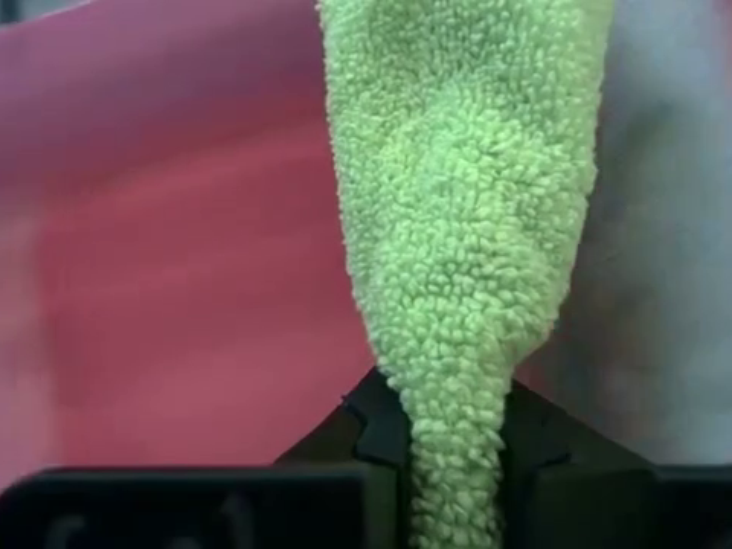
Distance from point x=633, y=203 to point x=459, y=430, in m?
~0.115 m.
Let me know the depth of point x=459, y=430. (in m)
~0.069 m.
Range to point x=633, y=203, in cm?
~14.9 cm.
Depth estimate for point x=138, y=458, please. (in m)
~0.167 m.
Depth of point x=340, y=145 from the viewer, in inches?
~4.0 in.
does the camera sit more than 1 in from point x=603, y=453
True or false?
True.
